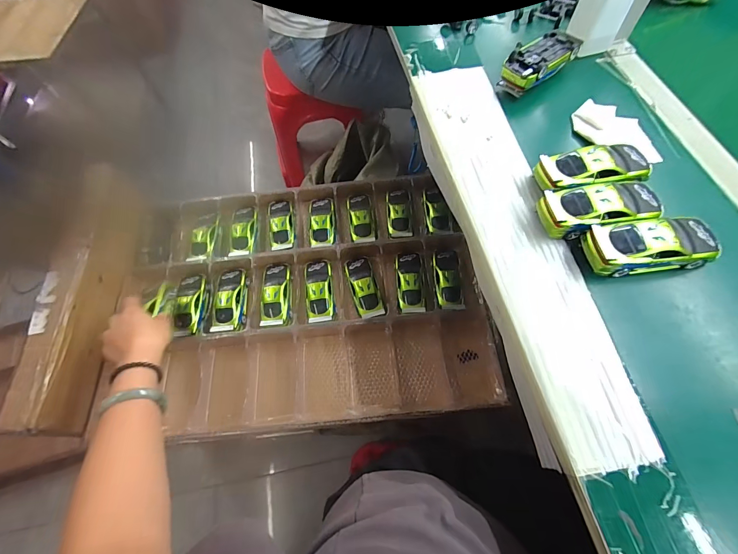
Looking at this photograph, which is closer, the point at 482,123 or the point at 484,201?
the point at 484,201

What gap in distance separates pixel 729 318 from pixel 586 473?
38.5 cm

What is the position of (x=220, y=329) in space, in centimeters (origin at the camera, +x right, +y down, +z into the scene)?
(-25.4, 9.0, 57.2)

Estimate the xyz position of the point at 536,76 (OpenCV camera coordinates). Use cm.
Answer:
(23.2, -27.6, 46.0)

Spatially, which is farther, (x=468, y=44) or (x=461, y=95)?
(x=468, y=44)

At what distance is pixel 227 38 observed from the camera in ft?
6.344

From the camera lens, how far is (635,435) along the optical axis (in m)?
0.292

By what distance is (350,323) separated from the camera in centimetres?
56.5

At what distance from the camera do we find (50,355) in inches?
18.16

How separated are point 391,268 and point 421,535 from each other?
41.8cm

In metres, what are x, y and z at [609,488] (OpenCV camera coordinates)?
(0.202, 0.178, 0.280)

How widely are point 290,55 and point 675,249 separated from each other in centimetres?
92.1

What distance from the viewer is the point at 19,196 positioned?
1316mm

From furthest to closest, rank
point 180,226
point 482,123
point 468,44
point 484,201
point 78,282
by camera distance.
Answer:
1. point 180,226
2. point 468,44
3. point 78,282
4. point 482,123
5. point 484,201

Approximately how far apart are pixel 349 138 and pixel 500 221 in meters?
0.728

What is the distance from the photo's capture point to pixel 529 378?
33.5cm

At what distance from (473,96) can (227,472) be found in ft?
3.668

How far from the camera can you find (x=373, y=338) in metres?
0.581

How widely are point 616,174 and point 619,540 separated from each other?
367 mm

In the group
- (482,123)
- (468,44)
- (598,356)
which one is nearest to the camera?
(598,356)

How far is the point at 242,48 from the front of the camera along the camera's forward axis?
6.428 ft

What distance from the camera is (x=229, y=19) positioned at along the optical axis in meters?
1.903

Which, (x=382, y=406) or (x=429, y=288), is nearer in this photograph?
(x=382, y=406)
